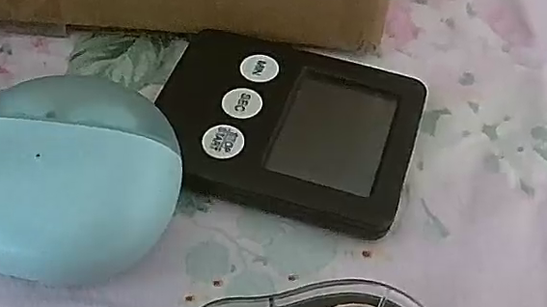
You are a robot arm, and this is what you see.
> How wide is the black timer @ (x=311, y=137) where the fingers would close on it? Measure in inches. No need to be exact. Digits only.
3
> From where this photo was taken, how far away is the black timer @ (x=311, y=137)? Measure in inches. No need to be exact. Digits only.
7
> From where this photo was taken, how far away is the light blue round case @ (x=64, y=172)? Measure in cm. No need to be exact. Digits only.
15
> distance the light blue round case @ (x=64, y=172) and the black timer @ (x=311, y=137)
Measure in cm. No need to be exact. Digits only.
6
